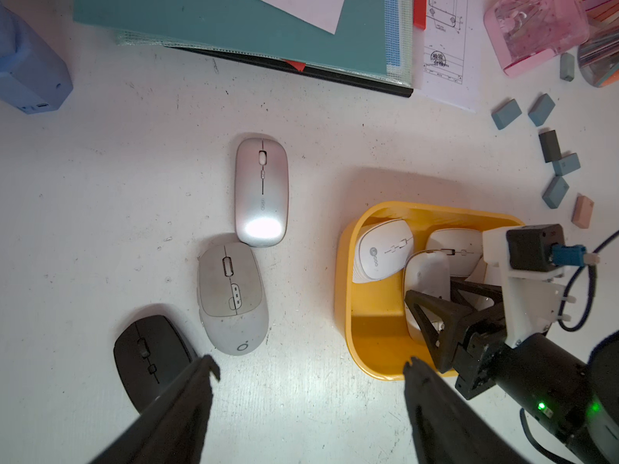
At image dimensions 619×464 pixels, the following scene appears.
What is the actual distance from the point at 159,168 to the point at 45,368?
200mm

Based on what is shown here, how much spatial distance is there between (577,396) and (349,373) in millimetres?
195

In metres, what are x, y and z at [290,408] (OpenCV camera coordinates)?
(-0.021, 0.183, 0.291)

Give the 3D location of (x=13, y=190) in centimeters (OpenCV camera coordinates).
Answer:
(-26.9, -3.6, 23.4)

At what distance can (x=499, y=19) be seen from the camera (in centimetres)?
38.1

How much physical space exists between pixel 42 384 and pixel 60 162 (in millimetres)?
192

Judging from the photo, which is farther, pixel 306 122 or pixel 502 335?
pixel 306 122

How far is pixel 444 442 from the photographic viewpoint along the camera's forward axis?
0.07 meters

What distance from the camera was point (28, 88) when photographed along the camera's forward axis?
209 millimetres

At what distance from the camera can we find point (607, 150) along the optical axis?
17.35 inches

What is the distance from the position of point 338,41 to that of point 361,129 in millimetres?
94

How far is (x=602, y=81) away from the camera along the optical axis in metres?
0.44

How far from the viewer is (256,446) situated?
0.28 meters

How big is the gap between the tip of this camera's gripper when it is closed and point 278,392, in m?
0.23

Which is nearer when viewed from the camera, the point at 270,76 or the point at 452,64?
the point at 270,76

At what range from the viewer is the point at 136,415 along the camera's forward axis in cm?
25.4

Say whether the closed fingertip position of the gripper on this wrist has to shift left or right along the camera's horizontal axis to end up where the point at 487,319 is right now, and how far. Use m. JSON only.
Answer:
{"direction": "right", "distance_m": 0.164}

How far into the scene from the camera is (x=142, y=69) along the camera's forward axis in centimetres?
26.5

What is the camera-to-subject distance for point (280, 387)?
0.29 meters

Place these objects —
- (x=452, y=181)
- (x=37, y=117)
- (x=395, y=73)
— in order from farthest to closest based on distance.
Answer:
(x=452, y=181)
(x=395, y=73)
(x=37, y=117)

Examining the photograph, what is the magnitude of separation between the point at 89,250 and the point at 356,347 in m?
0.28

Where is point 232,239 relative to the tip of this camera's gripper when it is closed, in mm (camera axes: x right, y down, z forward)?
(-83, -41, 186)

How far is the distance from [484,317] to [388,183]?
0.568 feet

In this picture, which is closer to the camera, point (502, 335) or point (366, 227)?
point (502, 335)

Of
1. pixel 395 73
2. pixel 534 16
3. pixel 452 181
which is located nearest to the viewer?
pixel 395 73

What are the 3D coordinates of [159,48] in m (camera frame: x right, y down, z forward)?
(-0.158, -0.181, 0.269)

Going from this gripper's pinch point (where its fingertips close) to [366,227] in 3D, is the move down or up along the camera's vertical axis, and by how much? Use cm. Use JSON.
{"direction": "up", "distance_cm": 5.4}
